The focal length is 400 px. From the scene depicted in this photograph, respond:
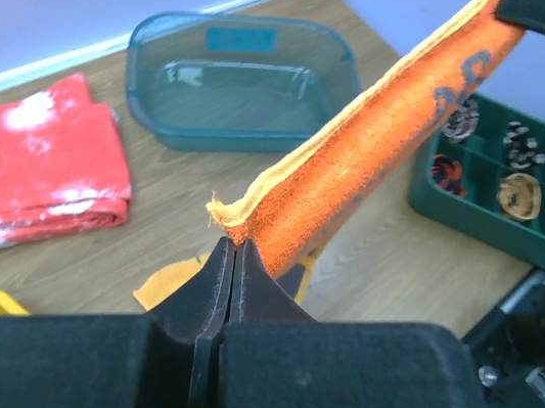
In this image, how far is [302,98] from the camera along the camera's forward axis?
0.72 m

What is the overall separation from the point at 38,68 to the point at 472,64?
66.6cm

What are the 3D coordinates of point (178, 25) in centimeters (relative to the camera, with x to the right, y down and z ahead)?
(-15.6, -29.7, 64.9)

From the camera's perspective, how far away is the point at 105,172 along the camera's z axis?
21.39 inches

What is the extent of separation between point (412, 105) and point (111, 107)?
0.56 metres

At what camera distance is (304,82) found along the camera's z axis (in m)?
0.74

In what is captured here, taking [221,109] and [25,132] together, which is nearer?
[25,132]

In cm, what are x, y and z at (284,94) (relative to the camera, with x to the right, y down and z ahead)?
(2.2, -19.8, 72.0)

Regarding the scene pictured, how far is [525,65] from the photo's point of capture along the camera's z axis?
71.2 cm

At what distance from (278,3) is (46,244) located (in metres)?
0.66

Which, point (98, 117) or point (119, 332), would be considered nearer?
point (119, 332)

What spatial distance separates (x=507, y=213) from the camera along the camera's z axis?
63.0cm

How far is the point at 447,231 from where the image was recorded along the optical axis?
66.1cm

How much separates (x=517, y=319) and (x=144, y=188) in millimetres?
566

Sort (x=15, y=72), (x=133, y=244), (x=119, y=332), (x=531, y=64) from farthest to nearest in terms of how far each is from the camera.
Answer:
1. (x=531, y=64)
2. (x=15, y=72)
3. (x=133, y=244)
4. (x=119, y=332)

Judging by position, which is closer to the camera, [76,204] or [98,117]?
[76,204]

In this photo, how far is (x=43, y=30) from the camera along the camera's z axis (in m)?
0.60

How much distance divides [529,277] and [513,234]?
0.10 m

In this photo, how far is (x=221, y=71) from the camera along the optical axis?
71.4cm

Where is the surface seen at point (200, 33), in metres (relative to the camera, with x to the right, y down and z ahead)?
(-0.123, -0.292, 0.672)

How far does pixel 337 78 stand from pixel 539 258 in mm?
432

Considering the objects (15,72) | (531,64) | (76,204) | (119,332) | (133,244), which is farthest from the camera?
(531,64)

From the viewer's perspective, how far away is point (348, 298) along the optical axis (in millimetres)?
574
